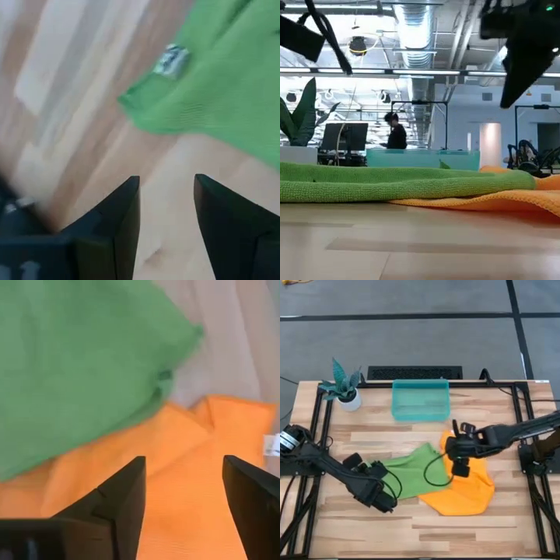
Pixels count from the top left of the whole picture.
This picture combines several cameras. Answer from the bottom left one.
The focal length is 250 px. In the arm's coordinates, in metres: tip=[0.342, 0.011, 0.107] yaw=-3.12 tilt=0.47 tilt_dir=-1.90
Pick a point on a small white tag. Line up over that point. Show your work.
Small white tag: pixel (273, 444)
Going straight down, the gripper lands at: (148, 453)
Error right in the image: about 0.126 m
Error up in the image: about 0.008 m
Image right, in the arm's axes = (cos(yaw), sin(yaw)) = (cos(-3.12), sin(-3.12)) = (-1.000, -0.022)
Image up, in the arm's axes = (-sin(yaw), cos(yaw)) = (0.022, -1.000)
Move = error right * image right + error up * image up = 0.126 * (-1.000, -0.022) + 0.008 * (0.022, -1.000) = (-0.126, -0.011) m
New position = tip + move = (0.342, 0.011) + (-0.126, -0.011) = (0.216, 0.000) m
Distance to move = sqrt((-0.126)^2 + (-0.011)^2) = 0.126 m
Lined up before moving (within 0.02 m)? 0.126 >= 0.02, so no
